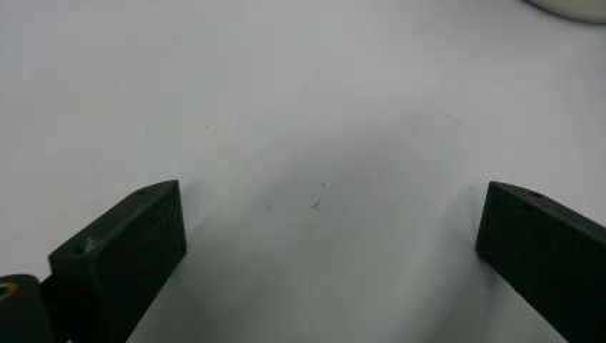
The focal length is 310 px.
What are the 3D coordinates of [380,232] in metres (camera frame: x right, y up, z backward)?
(0.025, -0.020, -0.102)

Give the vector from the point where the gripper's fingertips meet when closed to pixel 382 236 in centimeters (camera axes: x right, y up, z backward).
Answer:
(1.6, -1.4, 1.3)

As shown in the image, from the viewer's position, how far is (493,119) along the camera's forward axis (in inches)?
4.77

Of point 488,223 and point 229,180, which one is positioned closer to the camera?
point 488,223

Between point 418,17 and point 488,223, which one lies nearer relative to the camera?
point 488,223

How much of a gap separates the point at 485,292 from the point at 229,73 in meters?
0.123

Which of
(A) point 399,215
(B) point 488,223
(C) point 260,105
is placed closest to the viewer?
(B) point 488,223

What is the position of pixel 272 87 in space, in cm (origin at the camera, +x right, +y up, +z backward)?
(-1.3, 3.5, -12.9)

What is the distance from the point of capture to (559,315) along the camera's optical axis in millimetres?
63

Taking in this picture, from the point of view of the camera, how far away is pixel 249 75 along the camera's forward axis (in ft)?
0.432

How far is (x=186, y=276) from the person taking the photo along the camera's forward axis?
9.6 centimetres

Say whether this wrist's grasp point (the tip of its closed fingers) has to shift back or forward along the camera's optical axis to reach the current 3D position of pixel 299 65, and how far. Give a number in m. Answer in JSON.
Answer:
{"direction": "forward", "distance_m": 0.021}

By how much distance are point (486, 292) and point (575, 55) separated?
118 mm

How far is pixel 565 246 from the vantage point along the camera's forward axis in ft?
0.201

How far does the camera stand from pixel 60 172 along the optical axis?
11.1 centimetres

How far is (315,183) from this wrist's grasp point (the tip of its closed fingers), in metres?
0.008

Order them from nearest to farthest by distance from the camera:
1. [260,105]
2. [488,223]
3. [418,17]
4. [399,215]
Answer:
[488,223]
[399,215]
[260,105]
[418,17]

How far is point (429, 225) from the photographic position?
10.3cm

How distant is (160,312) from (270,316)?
0.032 m

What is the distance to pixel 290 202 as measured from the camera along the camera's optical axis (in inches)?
4.19

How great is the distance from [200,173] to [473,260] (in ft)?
0.314

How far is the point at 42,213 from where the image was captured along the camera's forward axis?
0.104 metres

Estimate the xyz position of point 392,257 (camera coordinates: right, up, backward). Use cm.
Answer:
(2.8, -2.7, -9.8)

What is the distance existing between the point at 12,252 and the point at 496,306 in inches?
5.96

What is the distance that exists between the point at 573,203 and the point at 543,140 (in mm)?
25

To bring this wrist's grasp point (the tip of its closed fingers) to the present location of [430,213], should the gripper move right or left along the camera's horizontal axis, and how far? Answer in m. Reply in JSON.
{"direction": "right", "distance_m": 0.033}
